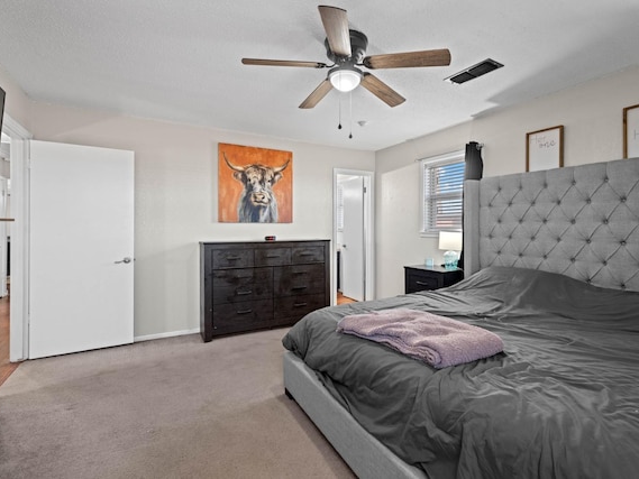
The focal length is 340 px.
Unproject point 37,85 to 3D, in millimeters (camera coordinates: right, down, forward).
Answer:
(-2354, -1287, 2963)

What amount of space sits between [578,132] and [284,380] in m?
2.99

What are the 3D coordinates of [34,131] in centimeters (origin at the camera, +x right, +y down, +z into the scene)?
(-269, -102, 335)

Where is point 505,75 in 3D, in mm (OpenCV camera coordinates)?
(1435, -1261, 2571)

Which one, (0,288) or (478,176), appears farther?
(0,288)

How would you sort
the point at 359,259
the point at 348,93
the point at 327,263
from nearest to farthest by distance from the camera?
the point at 348,93 → the point at 327,263 → the point at 359,259

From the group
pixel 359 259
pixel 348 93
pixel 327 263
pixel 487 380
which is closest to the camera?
pixel 487 380

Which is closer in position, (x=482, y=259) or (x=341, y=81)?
(x=341, y=81)

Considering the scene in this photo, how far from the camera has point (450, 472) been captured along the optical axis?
1.06 meters

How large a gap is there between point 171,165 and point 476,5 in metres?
3.30

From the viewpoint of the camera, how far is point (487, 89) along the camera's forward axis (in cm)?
282

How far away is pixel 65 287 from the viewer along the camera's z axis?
334cm

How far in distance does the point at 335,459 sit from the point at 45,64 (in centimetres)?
329

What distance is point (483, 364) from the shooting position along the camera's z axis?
4.42 ft

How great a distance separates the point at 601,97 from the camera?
253cm

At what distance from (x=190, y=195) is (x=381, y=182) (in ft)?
8.72

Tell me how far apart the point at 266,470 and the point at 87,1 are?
259 cm

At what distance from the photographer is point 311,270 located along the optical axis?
4.26 meters

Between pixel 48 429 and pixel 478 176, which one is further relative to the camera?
pixel 478 176

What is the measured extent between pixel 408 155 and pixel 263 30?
9.53 feet

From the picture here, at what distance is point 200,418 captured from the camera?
2172 millimetres

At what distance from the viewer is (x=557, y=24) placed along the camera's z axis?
1.92 m

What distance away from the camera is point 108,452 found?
1.87m
